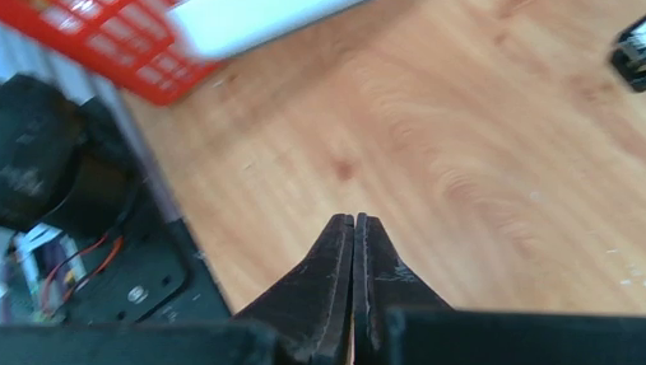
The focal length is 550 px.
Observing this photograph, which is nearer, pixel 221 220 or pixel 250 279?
pixel 250 279

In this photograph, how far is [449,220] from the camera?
33.9 cm

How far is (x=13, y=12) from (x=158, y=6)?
8.5 centimetres

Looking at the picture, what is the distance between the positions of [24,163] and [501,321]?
1.093 feet

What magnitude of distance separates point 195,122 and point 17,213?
15.4cm

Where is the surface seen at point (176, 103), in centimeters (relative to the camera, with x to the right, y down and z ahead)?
(-11.9, -6.5, 45.2)

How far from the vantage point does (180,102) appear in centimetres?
45.1

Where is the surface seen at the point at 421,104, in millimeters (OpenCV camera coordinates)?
(68, -54, 374)

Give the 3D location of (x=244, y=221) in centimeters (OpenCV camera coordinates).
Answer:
(-5.5, 2.8, 39.1)

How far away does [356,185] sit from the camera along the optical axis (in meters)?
0.370

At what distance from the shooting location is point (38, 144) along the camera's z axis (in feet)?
1.050

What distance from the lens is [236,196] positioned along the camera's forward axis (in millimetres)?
400

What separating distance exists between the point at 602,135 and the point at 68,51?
0.336 m

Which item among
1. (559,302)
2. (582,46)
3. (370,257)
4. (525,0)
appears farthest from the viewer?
(525,0)

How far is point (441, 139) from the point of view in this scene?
14.16 inches

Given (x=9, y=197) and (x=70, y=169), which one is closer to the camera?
(x=9, y=197)

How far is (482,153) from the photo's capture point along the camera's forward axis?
1.137 ft

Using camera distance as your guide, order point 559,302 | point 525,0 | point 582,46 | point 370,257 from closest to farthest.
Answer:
point 370,257, point 559,302, point 582,46, point 525,0

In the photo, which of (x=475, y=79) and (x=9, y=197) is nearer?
(x=9, y=197)

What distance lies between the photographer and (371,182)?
367 millimetres

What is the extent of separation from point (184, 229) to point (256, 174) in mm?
66

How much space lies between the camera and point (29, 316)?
0.418 m

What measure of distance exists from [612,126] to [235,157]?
0.849ft
